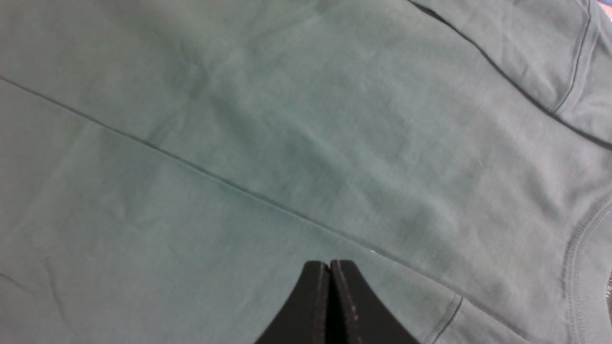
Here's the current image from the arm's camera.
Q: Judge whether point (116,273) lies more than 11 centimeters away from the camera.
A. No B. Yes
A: B. Yes
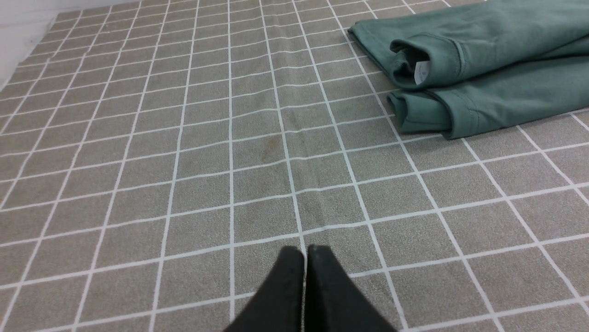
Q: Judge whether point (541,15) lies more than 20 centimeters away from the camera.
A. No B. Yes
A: B. Yes
